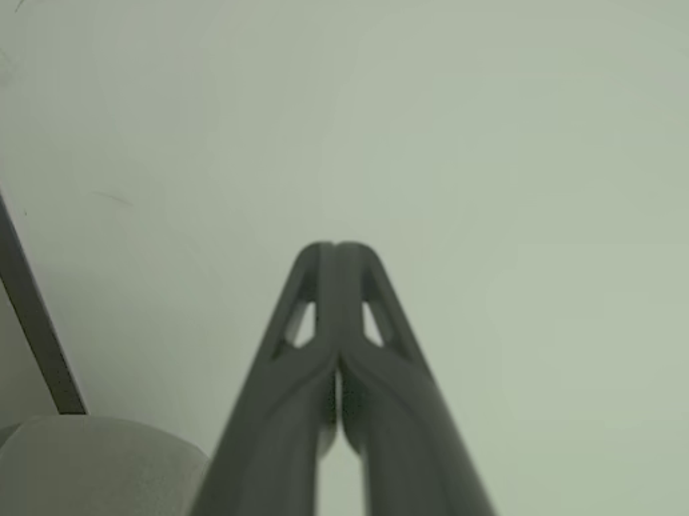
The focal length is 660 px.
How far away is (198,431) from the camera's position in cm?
109.9

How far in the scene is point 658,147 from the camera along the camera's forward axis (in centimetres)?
75.2

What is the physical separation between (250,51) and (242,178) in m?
0.166

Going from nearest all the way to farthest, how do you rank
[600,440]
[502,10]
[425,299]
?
[502,10] → [425,299] → [600,440]

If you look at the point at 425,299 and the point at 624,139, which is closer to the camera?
the point at 624,139

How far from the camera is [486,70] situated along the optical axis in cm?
70.9

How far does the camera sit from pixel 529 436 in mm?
1073

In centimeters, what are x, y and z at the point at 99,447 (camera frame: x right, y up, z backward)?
(-27.2, -21.0, -75.6)

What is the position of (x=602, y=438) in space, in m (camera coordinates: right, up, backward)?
(0.409, -0.283, -1.069)

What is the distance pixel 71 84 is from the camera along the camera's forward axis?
0.737 metres

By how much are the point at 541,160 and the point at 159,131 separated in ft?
1.507

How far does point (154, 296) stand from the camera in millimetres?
929

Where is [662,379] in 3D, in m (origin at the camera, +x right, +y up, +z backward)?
(0.469, -0.178, -0.982)

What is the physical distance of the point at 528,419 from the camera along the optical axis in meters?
1.050

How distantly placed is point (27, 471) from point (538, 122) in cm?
67.8

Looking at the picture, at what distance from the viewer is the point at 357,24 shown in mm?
686

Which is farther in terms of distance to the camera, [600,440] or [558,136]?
[600,440]

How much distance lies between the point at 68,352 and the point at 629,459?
899 mm

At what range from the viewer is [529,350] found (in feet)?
3.133

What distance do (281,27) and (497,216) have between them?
35.6cm

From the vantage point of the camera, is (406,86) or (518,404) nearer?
(406,86)

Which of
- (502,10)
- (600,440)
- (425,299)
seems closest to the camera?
(502,10)

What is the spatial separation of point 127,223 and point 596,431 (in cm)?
77.5
